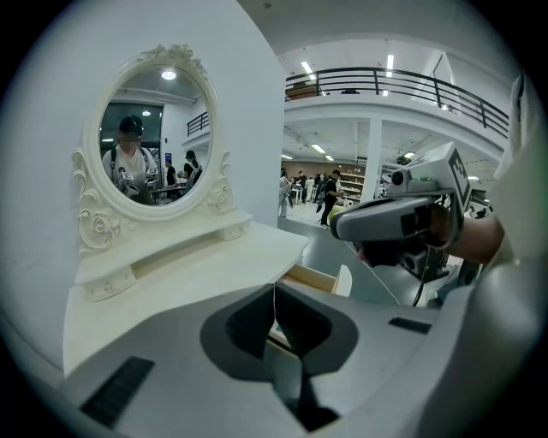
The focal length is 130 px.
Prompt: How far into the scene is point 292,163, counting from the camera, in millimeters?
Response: 5170mm.

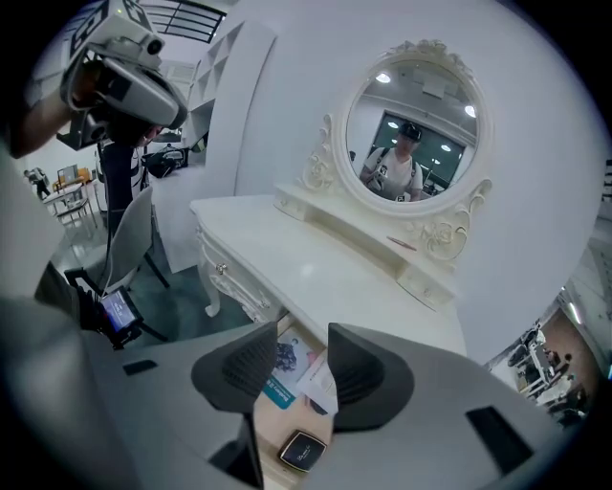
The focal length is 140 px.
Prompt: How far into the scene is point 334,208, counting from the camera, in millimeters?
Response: 486mm.

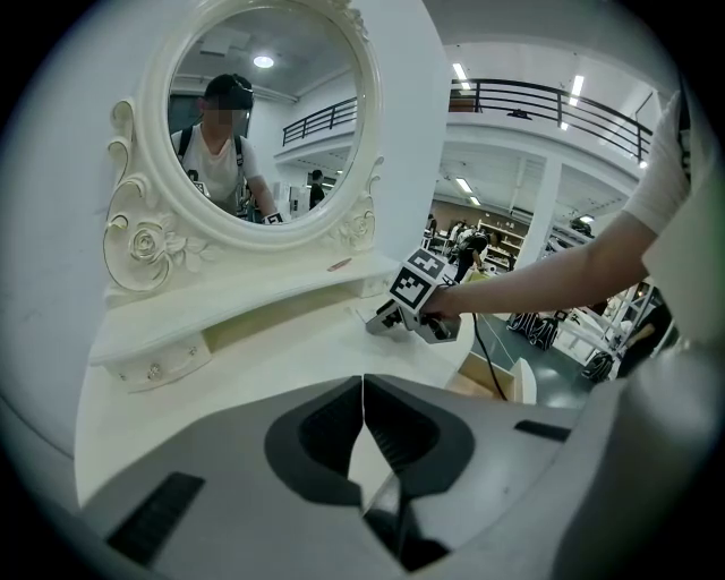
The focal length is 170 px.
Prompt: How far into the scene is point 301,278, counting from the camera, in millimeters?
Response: 352mm.

